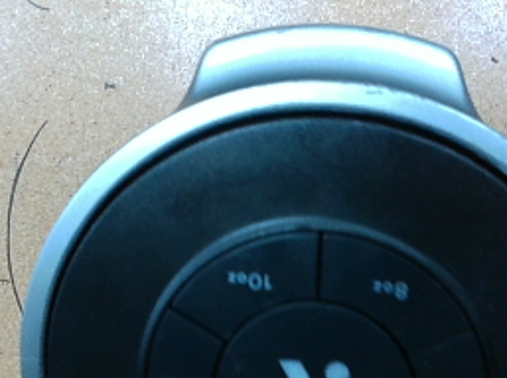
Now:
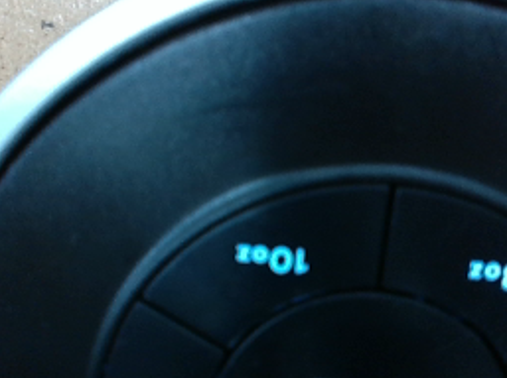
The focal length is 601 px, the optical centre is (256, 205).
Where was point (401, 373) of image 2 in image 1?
[337, 354]
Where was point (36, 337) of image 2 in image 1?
[106, 331]
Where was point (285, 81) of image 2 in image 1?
[251, 171]
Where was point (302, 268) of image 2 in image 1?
[269, 287]
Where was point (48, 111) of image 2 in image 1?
[112, 192]
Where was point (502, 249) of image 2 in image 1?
[392, 272]
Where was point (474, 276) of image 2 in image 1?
[376, 290]
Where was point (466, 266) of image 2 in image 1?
[370, 284]
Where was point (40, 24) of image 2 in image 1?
[103, 85]
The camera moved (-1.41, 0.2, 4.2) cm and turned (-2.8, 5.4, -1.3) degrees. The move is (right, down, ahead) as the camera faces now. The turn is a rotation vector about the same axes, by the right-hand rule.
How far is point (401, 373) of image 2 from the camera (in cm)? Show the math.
Match in image 1: (337, 354)
Lens distortion: small
Corrected for the turn = (337, 354) rotated by (2.8, -5.4, 1.3) degrees = (276, 323)
Parallax in x = 276 - 401 = -125 px
Pixels from centre = 276 - 256 = 20 px
Depth = (focal length * move right - pixels from centre * move ahead) / parallax = (601 * (-1.41) - 20 * 4.2) / (-125) = (-847.41 - 84) / (-125) = -931.41 / (-125) = 7.5 cm
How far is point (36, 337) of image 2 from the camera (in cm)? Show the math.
Match in image 1: (106, 331)
Lens distortion: small
Corrected for the turn = (106, 331) rotated by (2.8, -5.4, 1.3) degrees = (43, 300)
Parallax in y = 300 - 337 = -37 px
Pixels from centre = 300 - 205 = 95 px
Depth = (focal length * move down - pixels from centre * move ahead) / parallax = (601 * 0.2 - 95 * 4.2) / (-37) = (120.2 - 399) / (-37) = -278.8 / (-37) = 7.5 cm
